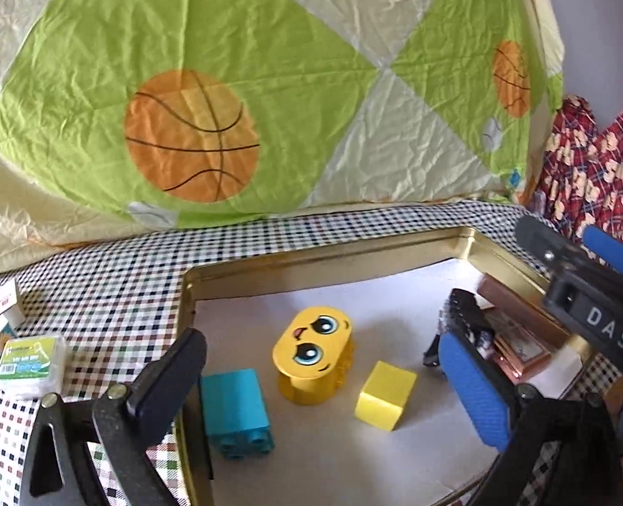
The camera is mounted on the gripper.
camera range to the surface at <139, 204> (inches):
11.6
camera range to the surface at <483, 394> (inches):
2.7
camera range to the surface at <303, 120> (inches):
12.0
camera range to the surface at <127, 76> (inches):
8.2
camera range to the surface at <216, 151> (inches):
11.4
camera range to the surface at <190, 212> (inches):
13.0
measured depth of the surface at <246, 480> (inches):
4.4
